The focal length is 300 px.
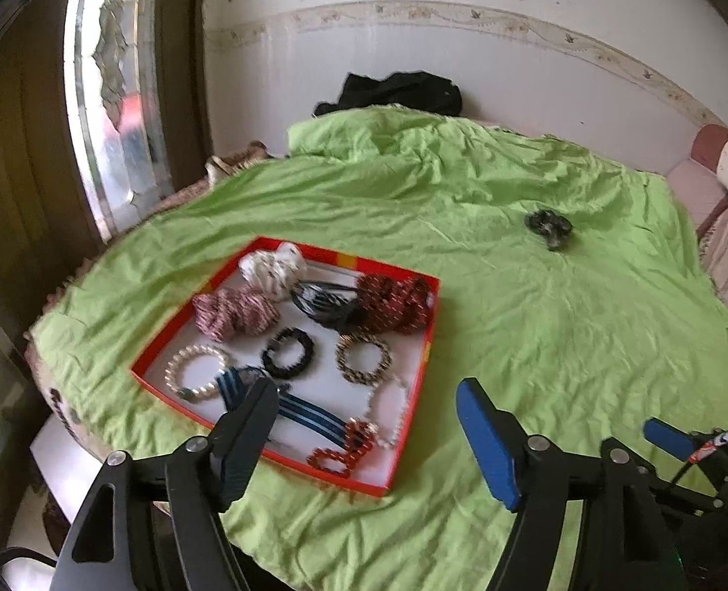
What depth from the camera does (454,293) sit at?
39.0 centimetres

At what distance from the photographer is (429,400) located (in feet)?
0.870

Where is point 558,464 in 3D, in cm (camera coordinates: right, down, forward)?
(5.0, 4.3, 5.7)

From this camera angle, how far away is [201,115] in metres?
0.923

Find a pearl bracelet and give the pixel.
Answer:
(193,372)

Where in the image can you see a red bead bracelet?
[341, 448]

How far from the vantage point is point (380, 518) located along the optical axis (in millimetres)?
178

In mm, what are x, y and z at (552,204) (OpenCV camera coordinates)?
(418, -206, 558)

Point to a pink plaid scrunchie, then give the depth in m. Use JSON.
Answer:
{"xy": [236, 311], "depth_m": 0.291}

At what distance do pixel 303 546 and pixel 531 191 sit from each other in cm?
70.9

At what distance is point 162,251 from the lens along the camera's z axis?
41.1 centimetres

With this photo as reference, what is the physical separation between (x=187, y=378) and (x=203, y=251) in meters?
0.237

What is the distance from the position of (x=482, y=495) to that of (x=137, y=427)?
0.316 meters

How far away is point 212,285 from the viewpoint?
34.0cm

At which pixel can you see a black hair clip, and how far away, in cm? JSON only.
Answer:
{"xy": [321, 300], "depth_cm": 31.5}

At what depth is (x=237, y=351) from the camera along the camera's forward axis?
0.945ft

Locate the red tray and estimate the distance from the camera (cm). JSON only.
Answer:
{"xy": [422, 367], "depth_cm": 26.2}

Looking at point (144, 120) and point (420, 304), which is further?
point (144, 120)

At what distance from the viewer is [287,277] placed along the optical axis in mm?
338

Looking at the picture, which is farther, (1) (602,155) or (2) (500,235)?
(1) (602,155)

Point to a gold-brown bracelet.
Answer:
(364, 358)

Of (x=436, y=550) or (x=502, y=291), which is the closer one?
(x=436, y=550)

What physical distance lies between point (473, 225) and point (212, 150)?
44.47 inches
